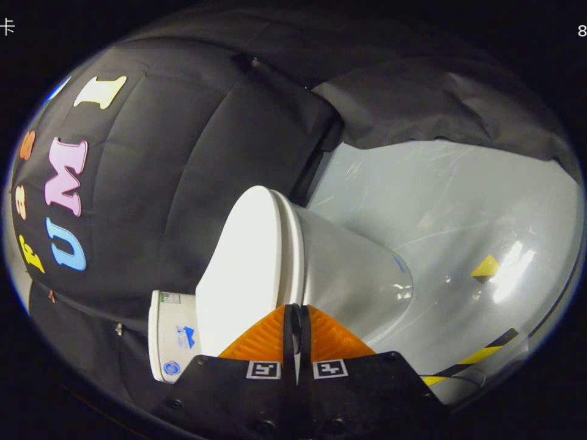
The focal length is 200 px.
1. Please compute the straight-line distance between the pale floor @ (450, 202) and the surface at (343, 110).
A. 0.969 meters
B. 0.552 meters
B
2. What depth would a depth sensor at the camera report for the black cloth wall @ (177, 171)?
A. 1.625 meters
B. 0.984 meters
C. 0.595 meters
C
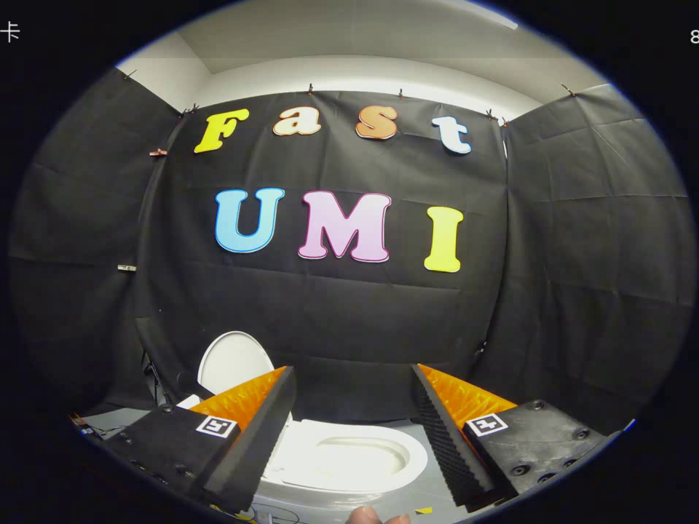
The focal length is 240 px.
3. Please compute the straight-line distance between the surface at (222, 324) and the black cloth wall @ (336, 320).
A. 2.779 meters
B. 0.883 meters
C. 1.567 meters
D. 0.498 meters
D
4. What depth would a depth sensor at the camera report for the black cloth wall @ (336, 320)?
A. 0.892 meters
B. 2.887 meters
C. 5.195 meters
D. 1.604 meters
A
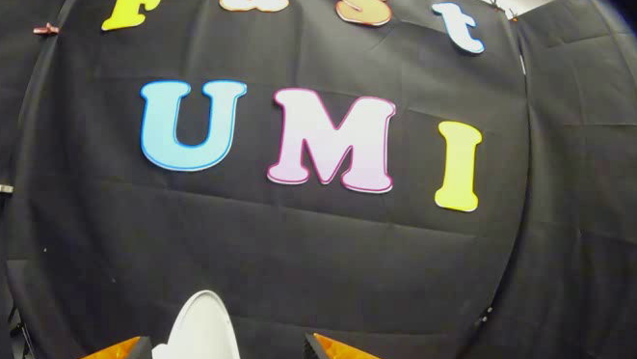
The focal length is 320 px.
5. Please compute the straight-line distance between the surface at (336, 146) and the black cloth wall @ (282, 257).
A. 0.791 meters
B. 0.263 meters
C. 0.380 meters
D. 0.548 meters
C
6. What depth would a depth sensor at the camera report for the surface at (349, 186)?
A. 0.873 meters
B. 1.501 meters
A
